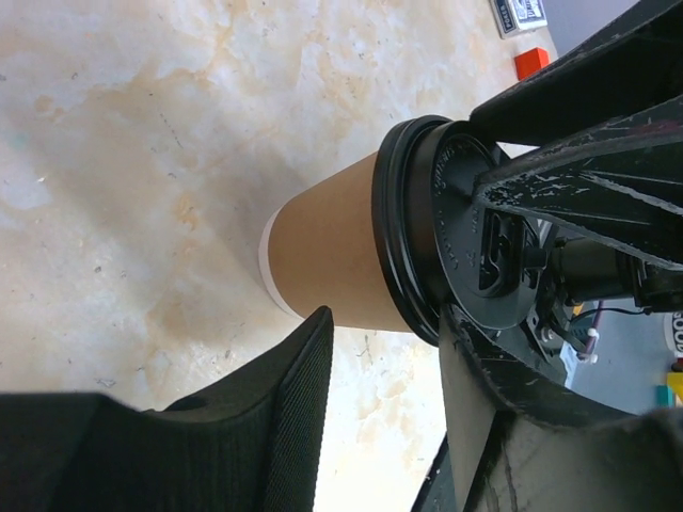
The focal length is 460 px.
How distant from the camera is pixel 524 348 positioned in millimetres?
380

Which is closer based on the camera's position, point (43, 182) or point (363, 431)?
point (43, 182)

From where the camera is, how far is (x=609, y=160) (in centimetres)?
13.6

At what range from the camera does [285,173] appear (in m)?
0.237

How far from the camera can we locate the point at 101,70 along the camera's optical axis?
0.184 metres

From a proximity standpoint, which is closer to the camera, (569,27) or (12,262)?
(12,262)

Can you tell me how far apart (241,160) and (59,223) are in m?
0.081

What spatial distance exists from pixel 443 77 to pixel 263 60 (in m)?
0.172

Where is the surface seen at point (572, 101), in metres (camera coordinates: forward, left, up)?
(0.163, -0.086, 0.057)

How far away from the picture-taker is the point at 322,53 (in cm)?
26.7

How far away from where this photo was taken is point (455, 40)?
373 millimetres

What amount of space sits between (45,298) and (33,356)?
1.9 centimetres

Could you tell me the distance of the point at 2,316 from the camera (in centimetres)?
15.4

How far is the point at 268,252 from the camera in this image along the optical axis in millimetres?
211

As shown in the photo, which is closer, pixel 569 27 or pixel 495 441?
pixel 495 441

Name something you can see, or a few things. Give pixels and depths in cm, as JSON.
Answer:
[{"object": "cup", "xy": [336, 245], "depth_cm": 16.2}]

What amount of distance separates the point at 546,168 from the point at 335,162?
5.56 inches

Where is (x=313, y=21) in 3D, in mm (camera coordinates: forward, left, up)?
(265, 16, 134)
